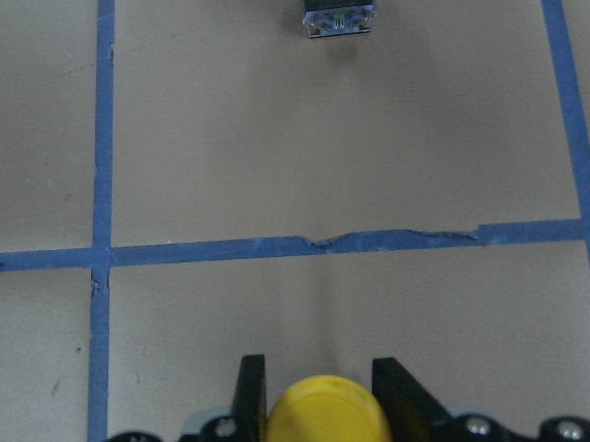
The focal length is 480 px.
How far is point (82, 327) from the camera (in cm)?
24.0
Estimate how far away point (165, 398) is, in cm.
22.8
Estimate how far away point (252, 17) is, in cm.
25.7
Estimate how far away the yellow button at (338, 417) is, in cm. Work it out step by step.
True span ≈ 3.3 cm
Opposite edges: (269, 417), (384, 417)
Apparent span = 384 − 269 = 115 px
Depth = focal length × true span / apparent span = 480 × 3.3 / 115 = 13.8 cm
